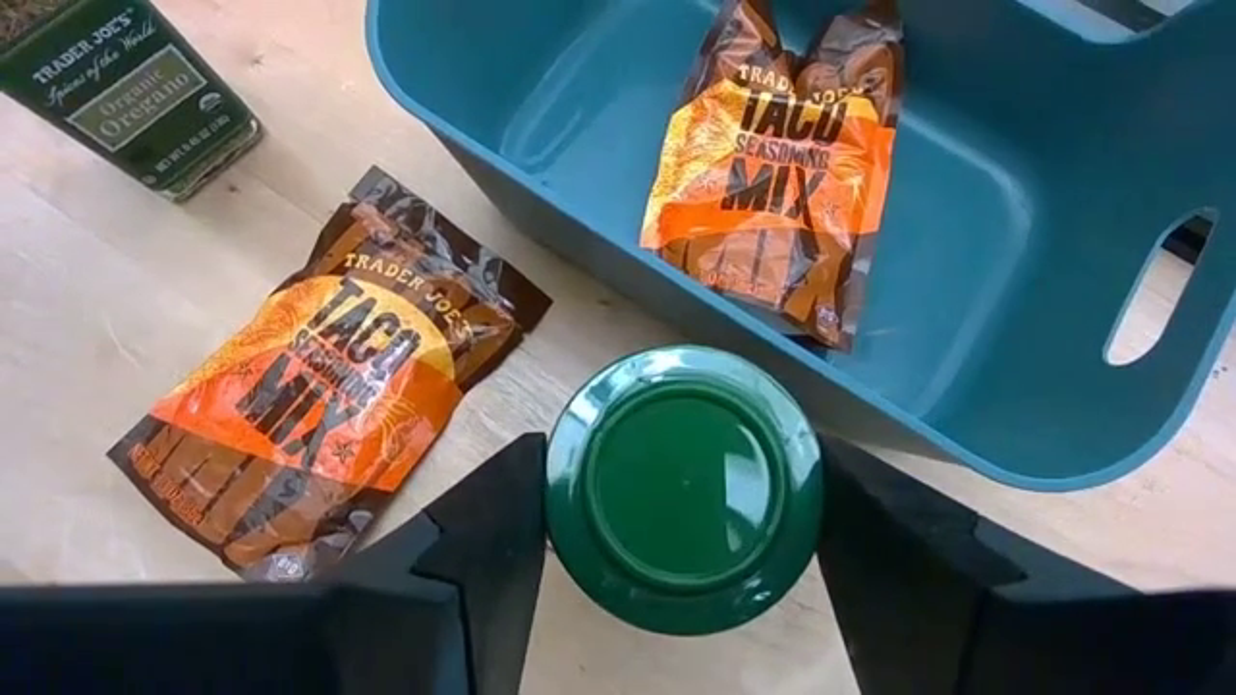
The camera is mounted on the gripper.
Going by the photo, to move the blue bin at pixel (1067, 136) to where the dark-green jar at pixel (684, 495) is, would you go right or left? left
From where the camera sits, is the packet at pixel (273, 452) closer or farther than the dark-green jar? farther
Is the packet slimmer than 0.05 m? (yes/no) No.
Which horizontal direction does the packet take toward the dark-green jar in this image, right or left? right
